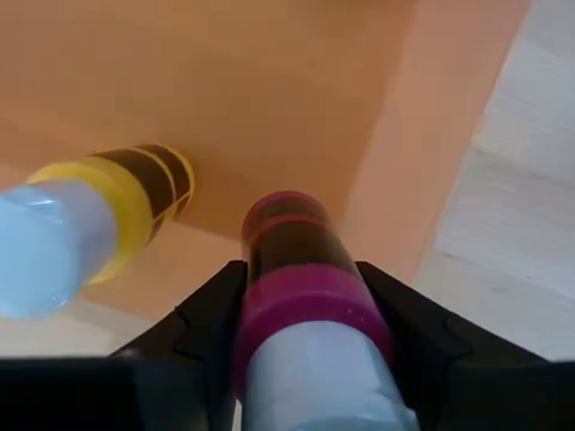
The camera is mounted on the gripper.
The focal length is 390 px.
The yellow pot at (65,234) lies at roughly 7.6 centimeters from the camera.
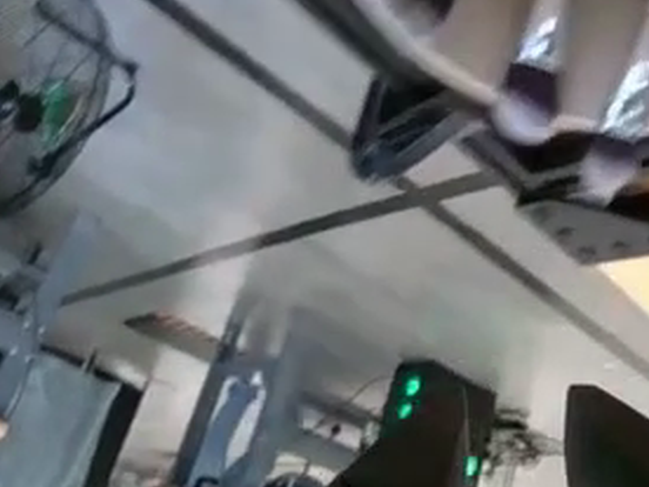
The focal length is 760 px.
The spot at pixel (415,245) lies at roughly 237.8 centimeters from the camera.
